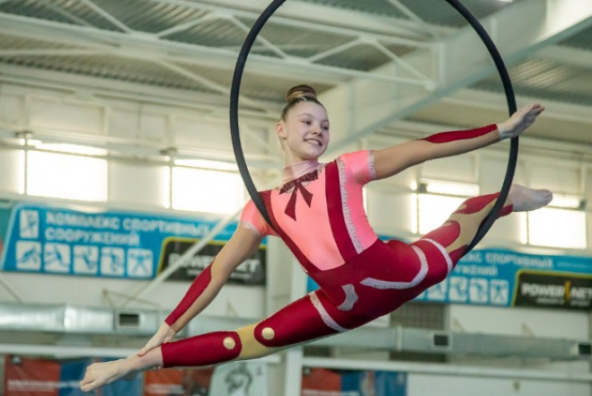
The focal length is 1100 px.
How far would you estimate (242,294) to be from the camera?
19194 millimetres

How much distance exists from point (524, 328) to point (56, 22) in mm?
11494

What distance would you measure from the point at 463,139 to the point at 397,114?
36.9ft

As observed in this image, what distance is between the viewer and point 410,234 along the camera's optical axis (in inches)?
796

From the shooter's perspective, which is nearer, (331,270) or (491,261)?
(331,270)

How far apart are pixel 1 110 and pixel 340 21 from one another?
19.2 ft

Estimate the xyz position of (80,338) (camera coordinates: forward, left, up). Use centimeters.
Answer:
(1748, 342, -222)

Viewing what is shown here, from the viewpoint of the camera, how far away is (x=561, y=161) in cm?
2227

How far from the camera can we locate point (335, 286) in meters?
4.89

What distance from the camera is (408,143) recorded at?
15.9 ft

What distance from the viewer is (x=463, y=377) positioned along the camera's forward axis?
2093 cm

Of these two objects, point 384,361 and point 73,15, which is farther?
point 384,361

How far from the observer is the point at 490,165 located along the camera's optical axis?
70.6ft

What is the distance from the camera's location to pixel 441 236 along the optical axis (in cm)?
519

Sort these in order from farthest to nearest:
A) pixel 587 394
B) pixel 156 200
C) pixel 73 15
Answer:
pixel 587 394
pixel 156 200
pixel 73 15

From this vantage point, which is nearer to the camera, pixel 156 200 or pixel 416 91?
pixel 416 91

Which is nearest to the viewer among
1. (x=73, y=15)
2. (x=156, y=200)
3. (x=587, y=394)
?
(x=73, y=15)

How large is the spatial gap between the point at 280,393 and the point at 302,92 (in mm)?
14458

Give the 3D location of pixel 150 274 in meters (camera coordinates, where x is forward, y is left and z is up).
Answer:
(18.22, 2.40, -1.26)

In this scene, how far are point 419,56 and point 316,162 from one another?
36.7 feet

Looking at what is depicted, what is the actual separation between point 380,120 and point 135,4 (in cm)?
392

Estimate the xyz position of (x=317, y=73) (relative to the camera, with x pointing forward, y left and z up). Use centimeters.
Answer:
(1707, -33, 193)

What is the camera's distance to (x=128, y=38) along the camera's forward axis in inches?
558
